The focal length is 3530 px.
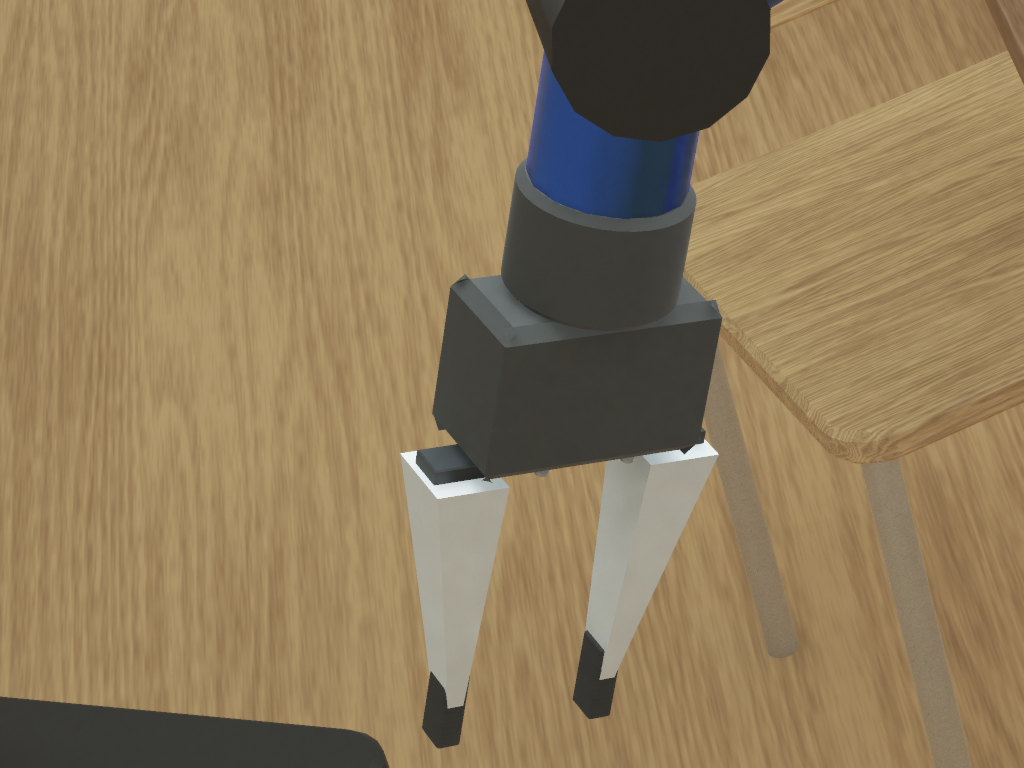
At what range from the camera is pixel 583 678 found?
51.29 inches

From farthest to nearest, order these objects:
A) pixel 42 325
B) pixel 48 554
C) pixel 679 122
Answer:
pixel 42 325 > pixel 48 554 > pixel 679 122

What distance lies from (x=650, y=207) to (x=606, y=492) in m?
0.147

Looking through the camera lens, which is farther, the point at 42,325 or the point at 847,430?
the point at 42,325

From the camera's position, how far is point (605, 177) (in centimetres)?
115.2

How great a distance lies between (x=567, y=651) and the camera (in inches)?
123.58

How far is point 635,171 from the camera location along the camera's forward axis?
1.151m

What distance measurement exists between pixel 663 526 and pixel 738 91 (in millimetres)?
197

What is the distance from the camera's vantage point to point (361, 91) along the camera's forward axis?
4.114 metres

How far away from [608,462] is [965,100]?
162.5cm

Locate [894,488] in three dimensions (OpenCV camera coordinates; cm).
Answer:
(27.4, 7.5, 252.3)

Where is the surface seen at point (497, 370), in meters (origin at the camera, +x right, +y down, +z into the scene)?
(-0.005, -0.005, 1.179)

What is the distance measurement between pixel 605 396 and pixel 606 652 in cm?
12.6

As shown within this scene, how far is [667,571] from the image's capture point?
319.9 centimetres

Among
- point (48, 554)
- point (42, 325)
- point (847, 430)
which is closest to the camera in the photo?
point (847, 430)

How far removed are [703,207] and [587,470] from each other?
0.608 metres

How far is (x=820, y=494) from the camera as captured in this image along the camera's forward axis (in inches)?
127.43

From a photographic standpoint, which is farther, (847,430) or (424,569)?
(847,430)

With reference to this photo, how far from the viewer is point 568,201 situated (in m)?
1.161

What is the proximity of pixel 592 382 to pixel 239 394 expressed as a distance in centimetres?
245.5

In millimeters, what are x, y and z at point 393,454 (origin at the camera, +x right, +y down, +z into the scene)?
(-117, 69, 3469)

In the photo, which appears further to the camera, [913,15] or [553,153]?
[913,15]

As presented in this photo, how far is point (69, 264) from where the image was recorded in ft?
12.959
